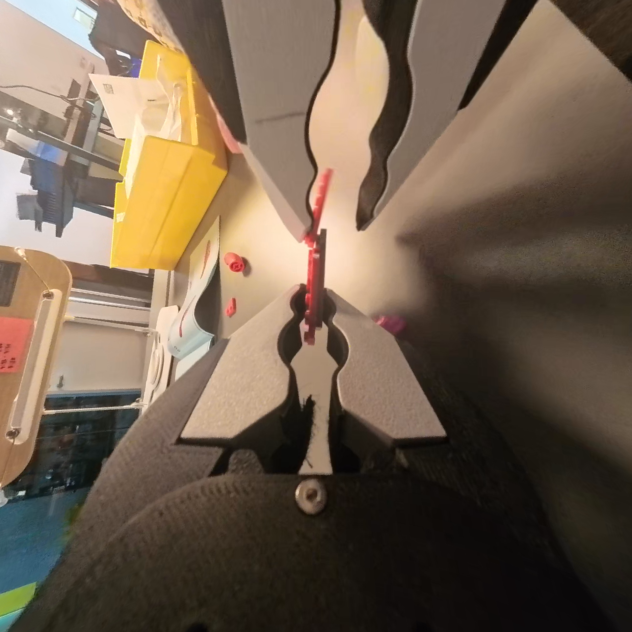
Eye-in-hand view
**Question:** Can you tell how far the red stud @ (234, 264) is from the camera (m)? Digits only.
**Answer:** 0.280

**Question:** Need depth of the bench @ (273, 246) from the camera. [m] Digits only.
**Answer:** 0.245

**Question:** Could you check if the spot at (612, 621) is closer to the camera than 0.2 metres?
**Answer:** Yes

